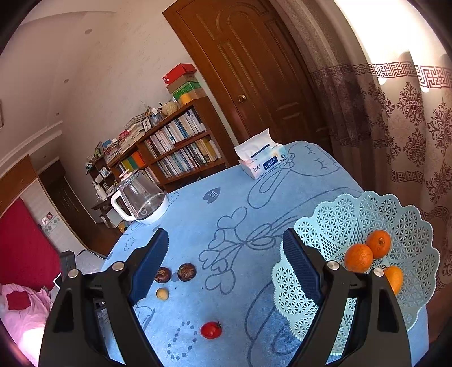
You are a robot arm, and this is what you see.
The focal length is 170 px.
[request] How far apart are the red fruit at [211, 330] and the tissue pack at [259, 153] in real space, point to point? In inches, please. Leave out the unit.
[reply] 17.4
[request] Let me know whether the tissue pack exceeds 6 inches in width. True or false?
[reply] False
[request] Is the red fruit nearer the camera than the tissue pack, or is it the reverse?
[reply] red fruit
